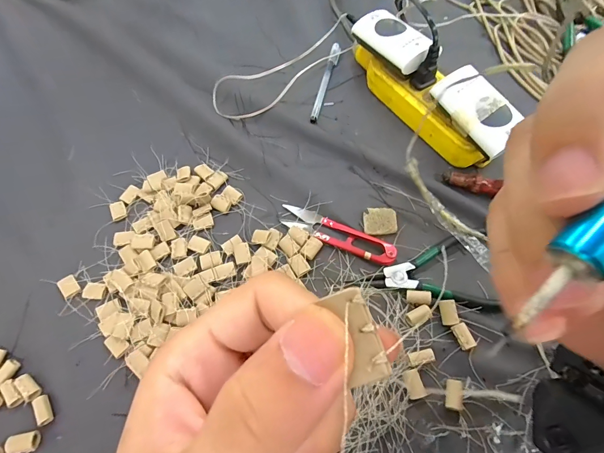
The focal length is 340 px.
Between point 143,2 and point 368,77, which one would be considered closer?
point 368,77

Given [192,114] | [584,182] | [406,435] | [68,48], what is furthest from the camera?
[68,48]

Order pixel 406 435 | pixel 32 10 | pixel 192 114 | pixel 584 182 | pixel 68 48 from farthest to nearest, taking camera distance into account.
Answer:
1. pixel 32 10
2. pixel 68 48
3. pixel 192 114
4. pixel 406 435
5. pixel 584 182

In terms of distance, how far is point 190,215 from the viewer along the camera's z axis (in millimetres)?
339

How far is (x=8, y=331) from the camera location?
0.985 feet

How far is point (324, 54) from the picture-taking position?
0.44 m

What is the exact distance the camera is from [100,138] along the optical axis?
0.39 metres

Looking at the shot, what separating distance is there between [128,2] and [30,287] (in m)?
0.45

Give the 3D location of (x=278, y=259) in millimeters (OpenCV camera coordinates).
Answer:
(-22, 31, 316)

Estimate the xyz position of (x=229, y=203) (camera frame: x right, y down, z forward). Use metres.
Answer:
(-0.074, -0.024, 0.348)

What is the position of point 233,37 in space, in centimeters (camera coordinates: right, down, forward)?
(-9.6, -26.4, 47.3)

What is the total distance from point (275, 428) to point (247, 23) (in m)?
0.54

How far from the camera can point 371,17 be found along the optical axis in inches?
15.06

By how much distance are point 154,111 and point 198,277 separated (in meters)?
0.23

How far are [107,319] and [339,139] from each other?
11.42 inches

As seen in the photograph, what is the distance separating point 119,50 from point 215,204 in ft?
0.94

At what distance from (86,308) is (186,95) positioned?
26.8 cm

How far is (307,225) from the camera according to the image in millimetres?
334

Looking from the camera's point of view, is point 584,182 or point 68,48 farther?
point 68,48

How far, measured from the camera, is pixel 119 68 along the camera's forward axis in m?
0.44

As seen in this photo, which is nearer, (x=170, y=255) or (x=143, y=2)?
(x=170, y=255)

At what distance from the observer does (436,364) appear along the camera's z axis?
0.892 feet

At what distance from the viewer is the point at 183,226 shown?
33.8 cm
